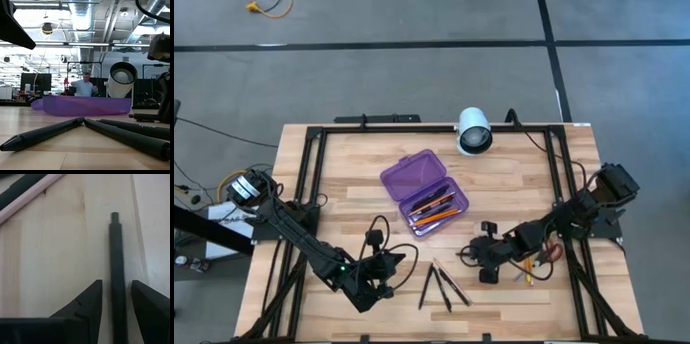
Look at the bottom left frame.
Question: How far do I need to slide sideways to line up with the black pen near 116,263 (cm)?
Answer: Best guess: 0.2 centimetres to the left.

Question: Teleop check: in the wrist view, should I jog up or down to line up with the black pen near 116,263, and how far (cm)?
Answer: Just 1.8 centimetres up.

